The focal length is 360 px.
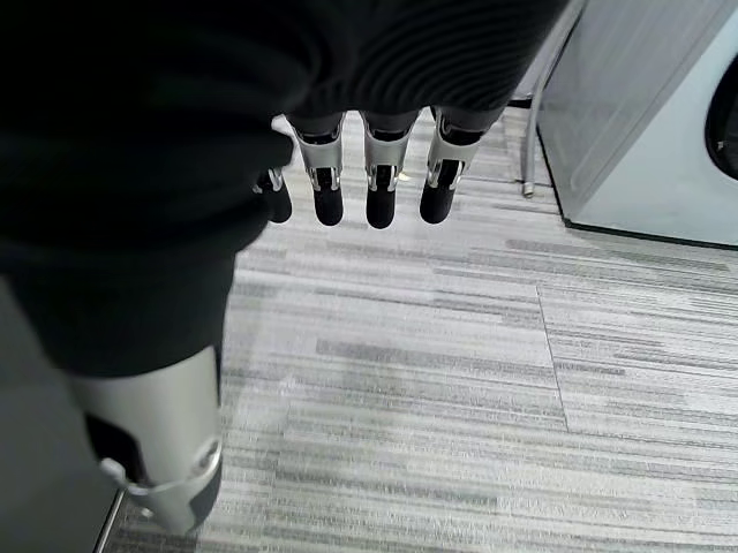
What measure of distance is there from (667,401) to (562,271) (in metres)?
0.300

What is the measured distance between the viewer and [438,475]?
54.9cm

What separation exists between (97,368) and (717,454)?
881 mm

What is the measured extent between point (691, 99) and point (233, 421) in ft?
2.988

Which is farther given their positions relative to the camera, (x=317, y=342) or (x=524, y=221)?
(x=524, y=221)

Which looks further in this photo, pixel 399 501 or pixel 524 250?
pixel 524 250

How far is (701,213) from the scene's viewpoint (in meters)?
0.760

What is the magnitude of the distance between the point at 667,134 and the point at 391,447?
72.8 centimetres

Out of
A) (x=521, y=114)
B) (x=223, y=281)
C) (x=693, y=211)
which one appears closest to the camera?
(x=223, y=281)

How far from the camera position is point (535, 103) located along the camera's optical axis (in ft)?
3.572

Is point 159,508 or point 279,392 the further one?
point 279,392

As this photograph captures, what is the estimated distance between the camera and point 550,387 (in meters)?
0.639

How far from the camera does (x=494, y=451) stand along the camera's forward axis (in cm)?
57.3

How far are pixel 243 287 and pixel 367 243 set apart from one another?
279mm

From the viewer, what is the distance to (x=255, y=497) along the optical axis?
0.518 metres

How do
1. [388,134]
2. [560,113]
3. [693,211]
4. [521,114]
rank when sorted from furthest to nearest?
1. [521,114]
2. [560,113]
3. [693,211]
4. [388,134]

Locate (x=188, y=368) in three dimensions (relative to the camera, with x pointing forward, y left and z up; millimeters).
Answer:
(62, 28, -13)

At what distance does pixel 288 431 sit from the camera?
1.871 ft

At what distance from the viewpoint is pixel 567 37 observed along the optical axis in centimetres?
98.5

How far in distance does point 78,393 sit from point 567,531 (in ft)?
2.192

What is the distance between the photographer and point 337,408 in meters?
0.595

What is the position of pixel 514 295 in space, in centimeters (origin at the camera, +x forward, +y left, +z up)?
(74.6, -33.8, -0.3)

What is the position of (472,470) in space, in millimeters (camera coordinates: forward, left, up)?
(555, -186, -271)
